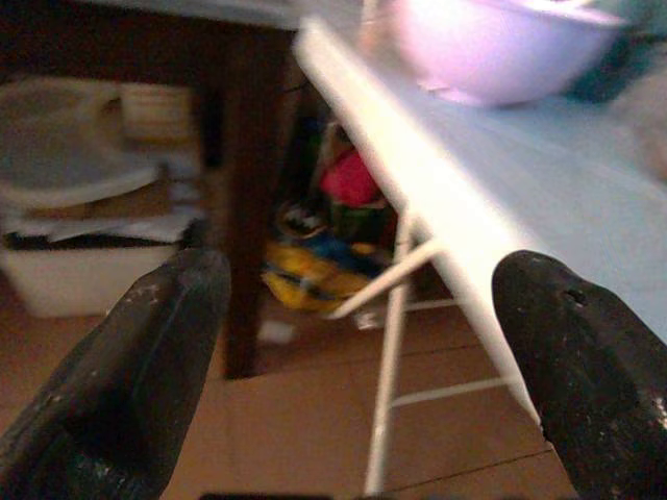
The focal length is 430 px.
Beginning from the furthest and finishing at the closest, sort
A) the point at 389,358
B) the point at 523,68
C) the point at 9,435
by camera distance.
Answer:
the point at 389,358 → the point at 523,68 → the point at 9,435

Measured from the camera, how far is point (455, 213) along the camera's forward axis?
19.3 cm

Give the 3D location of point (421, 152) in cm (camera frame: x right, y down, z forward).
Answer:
(4.3, -5.1, 22.3)

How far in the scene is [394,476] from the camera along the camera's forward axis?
78.5 centimetres

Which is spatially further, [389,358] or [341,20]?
[389,358]

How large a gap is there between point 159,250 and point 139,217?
7.6cm

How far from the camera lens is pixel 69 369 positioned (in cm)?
5.9

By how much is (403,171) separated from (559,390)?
0.172 m

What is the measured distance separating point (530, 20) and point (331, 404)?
788mm

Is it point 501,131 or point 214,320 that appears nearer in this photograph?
point 214,320

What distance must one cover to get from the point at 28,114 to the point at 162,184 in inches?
13.12

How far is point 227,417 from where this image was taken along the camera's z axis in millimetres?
812

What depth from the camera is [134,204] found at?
32.89 inches

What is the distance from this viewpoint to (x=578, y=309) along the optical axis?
0.071 metres

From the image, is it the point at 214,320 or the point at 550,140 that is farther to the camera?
the point at 550,140

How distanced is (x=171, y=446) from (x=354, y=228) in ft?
2.885

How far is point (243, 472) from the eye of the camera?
29.37 inches

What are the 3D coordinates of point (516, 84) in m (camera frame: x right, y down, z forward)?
(0.106, -0.099, 0.254)

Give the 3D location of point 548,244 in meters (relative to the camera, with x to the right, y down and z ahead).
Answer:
(0.086, -0.002, 0.174)

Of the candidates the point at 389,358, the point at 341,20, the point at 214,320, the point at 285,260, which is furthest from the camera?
the point at 285,260

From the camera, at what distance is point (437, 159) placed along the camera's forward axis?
0.707 ft

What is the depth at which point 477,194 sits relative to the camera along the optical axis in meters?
0.195

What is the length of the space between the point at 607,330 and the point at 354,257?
81.5cm
